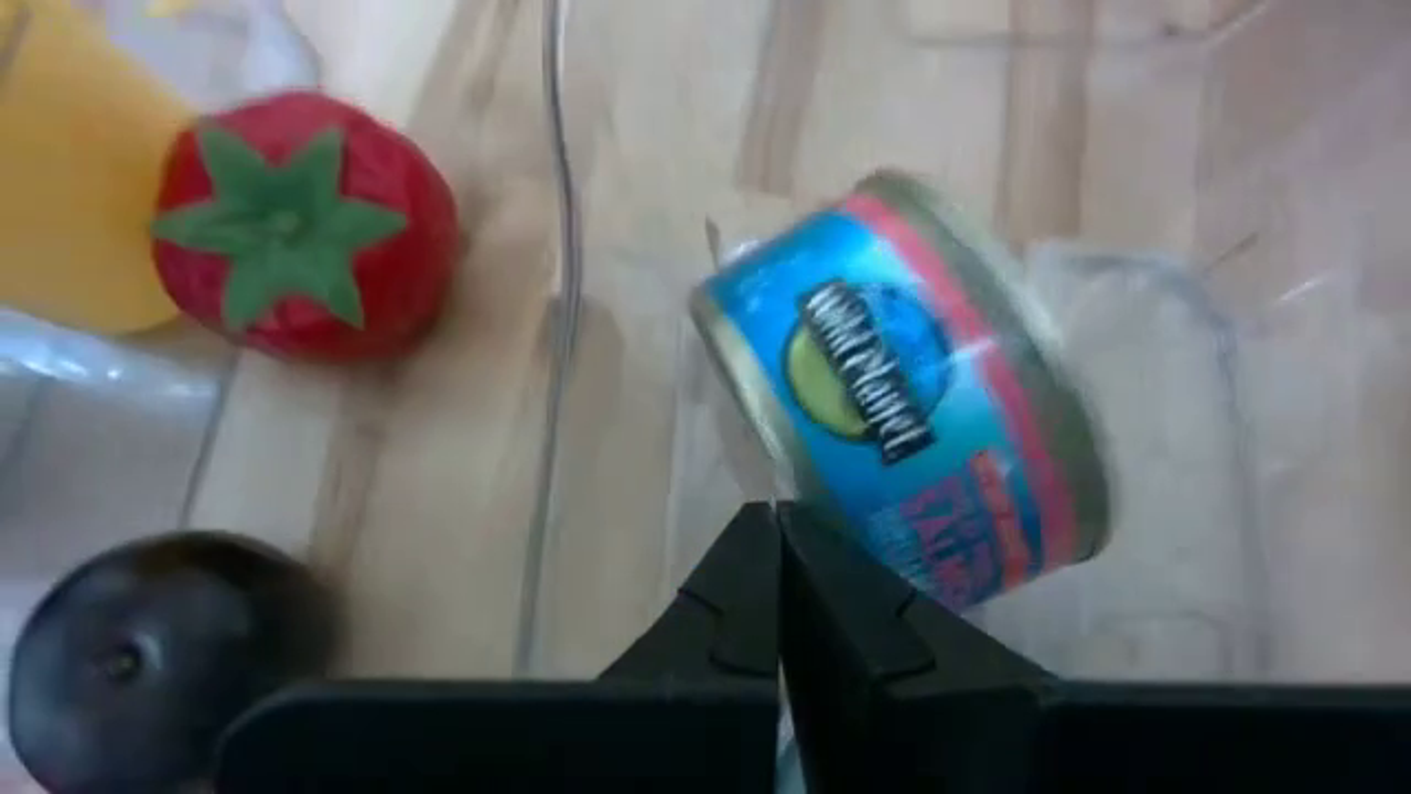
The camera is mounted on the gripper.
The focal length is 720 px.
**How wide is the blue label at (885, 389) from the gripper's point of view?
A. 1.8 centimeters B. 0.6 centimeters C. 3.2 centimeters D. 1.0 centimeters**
C

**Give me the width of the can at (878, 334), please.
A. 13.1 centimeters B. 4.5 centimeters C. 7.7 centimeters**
B

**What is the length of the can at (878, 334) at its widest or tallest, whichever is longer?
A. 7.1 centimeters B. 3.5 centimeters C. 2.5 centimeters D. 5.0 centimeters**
A

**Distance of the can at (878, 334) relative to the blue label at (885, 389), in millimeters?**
9 millimeters

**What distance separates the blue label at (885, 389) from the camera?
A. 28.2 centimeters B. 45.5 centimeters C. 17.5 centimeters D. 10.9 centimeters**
D

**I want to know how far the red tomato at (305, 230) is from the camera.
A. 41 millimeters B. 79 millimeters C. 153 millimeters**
C

